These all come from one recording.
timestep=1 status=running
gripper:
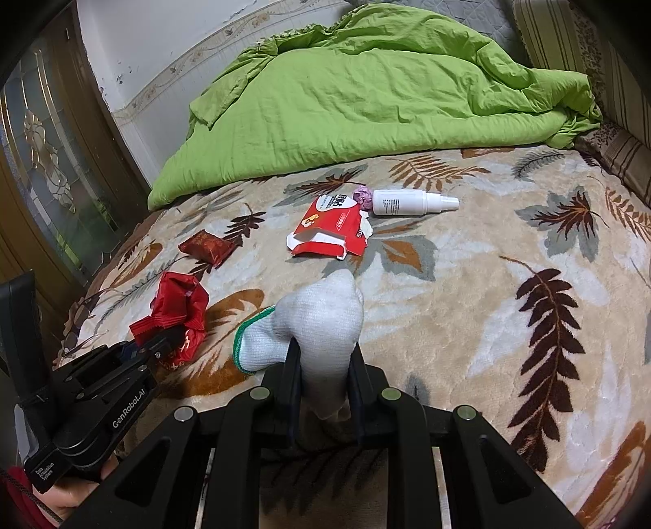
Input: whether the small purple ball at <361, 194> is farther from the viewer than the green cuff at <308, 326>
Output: Yes.
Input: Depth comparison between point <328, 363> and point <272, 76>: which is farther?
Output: Looks like point <272, 76>.
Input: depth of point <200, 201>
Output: Somewhere near 20.1 inches.
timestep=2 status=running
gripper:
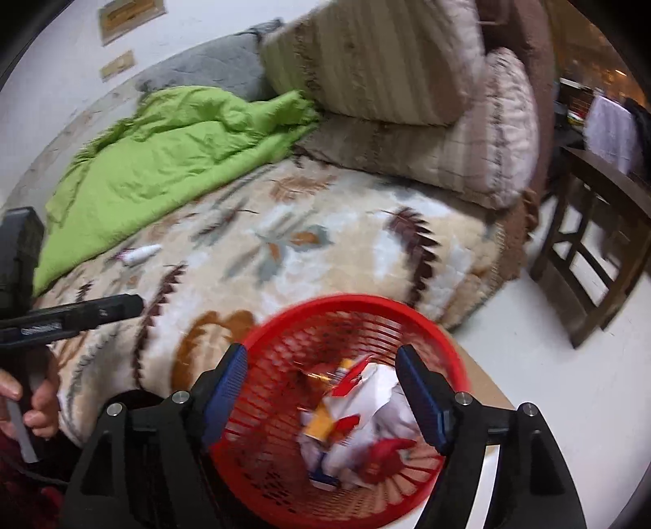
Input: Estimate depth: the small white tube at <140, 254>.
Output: Maybe 16.9 inches.
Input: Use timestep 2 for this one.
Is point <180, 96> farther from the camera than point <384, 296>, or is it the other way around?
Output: The more distant is point <180, 96>.
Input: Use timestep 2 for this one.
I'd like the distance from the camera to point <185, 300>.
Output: 11.9 inches.
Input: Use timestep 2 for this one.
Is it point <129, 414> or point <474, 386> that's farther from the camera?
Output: Point <474, 386>, it's more distant.
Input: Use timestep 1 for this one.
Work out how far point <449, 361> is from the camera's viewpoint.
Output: 5.2 inches from the camera.
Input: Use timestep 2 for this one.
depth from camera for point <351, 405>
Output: It's about 8.6 inches away.
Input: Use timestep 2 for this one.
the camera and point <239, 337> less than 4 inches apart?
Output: No.
